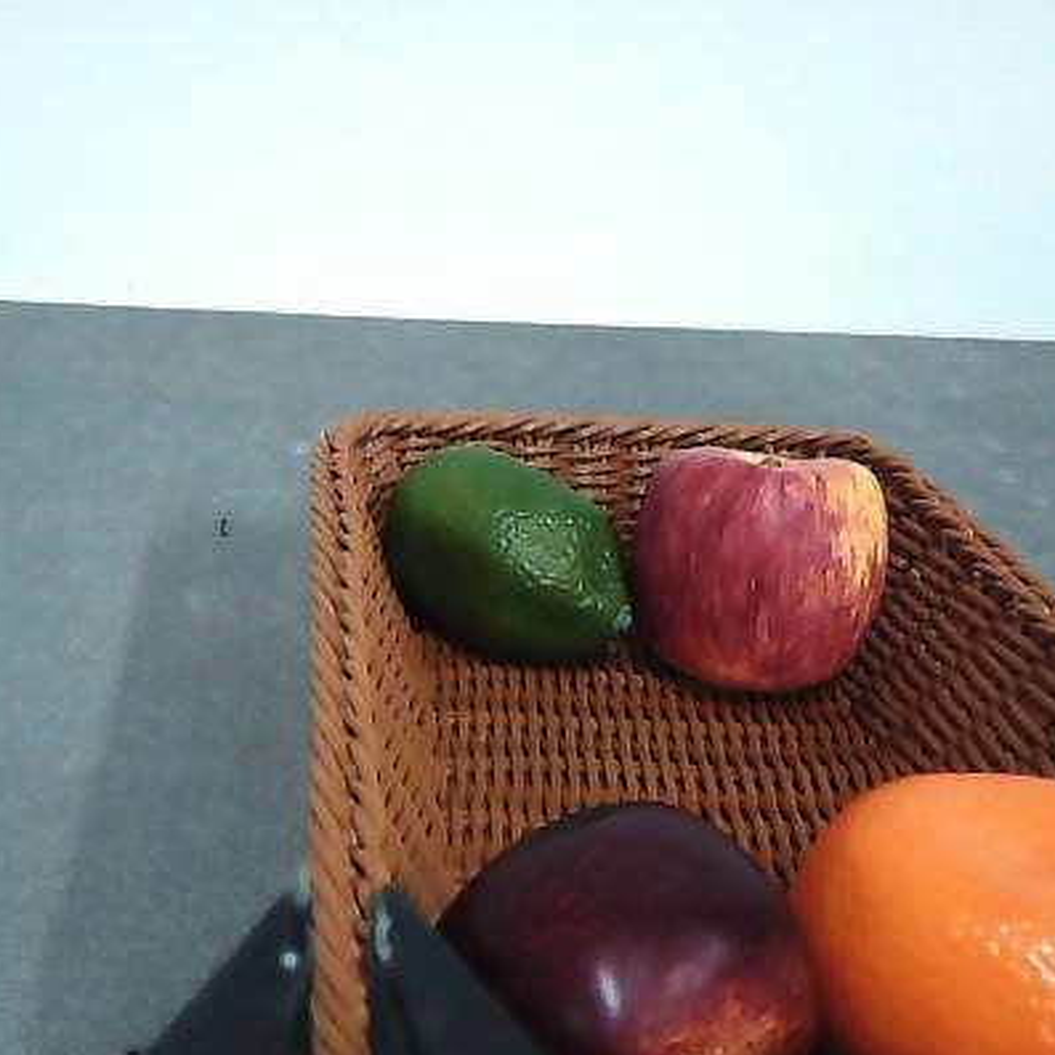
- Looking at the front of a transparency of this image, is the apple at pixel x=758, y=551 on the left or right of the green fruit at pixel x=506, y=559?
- Right
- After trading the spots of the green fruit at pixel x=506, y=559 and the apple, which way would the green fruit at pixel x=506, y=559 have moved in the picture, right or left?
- Right
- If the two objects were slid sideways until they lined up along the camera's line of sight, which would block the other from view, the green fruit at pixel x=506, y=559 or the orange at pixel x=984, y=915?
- The orange
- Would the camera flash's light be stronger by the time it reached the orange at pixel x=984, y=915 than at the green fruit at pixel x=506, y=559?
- Yes
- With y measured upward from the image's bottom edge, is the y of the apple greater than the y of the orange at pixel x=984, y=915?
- Yes
